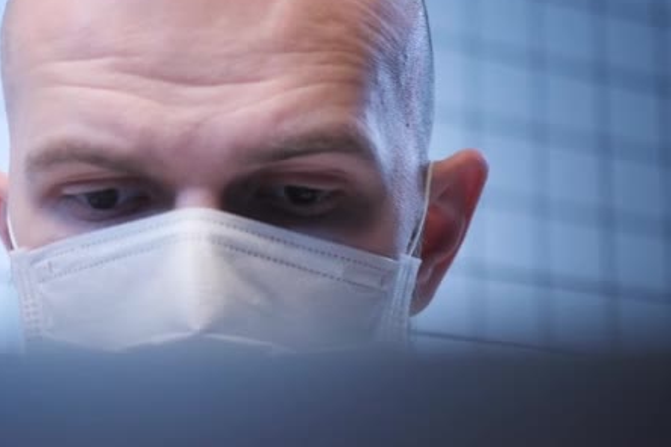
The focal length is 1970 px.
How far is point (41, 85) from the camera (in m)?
0.723
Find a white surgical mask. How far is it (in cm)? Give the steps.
Position in the image: (210, 289)
Edge pixels: (14, 280), (410, 292)
Size in the image = √((410 − 14)² + (292 − 280)²) = 396 px
Physical size ≈ 13.7 cm
Distance from the camera = focal length × physical size ÷ size in the image = 1970 × 13.7 ÷ 396 = 68.2 cm
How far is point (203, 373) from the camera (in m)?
0.327
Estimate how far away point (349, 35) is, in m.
0.724
